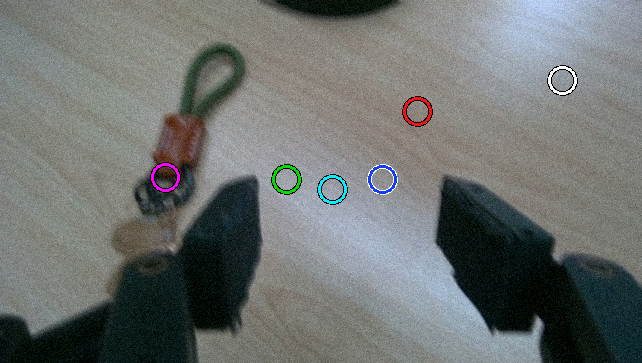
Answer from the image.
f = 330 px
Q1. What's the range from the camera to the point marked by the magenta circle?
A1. 7.8 in.

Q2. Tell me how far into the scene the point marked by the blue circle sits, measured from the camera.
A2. 7.9 in.

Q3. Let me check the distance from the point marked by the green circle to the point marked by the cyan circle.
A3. 1.1 in.

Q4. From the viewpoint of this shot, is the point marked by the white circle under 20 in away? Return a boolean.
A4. True

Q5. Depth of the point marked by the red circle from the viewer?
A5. 8.6 in.

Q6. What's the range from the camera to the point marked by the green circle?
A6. 7.9 in.

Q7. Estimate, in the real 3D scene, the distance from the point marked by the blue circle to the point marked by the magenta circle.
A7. 5.2 in.

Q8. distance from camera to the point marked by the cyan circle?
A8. 7.7 in.

